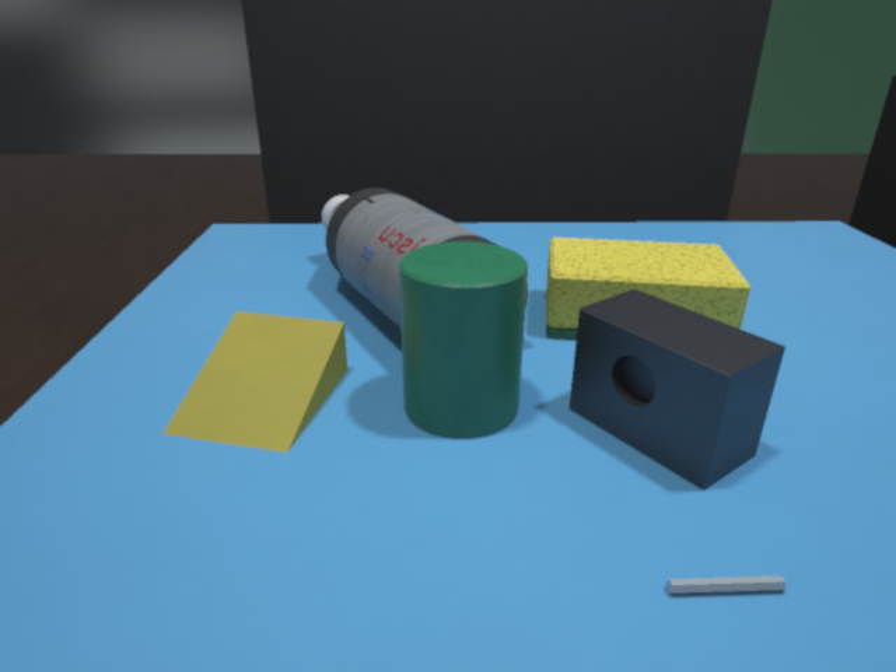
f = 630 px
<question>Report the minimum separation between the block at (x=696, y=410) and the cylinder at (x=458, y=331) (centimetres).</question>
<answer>2.2 cm</answer>
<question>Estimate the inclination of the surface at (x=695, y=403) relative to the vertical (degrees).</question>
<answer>0°</answer>
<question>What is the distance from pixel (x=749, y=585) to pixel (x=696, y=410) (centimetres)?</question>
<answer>6.0 cm</answer>
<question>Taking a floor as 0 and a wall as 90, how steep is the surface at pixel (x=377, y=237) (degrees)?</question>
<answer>48°</answer>
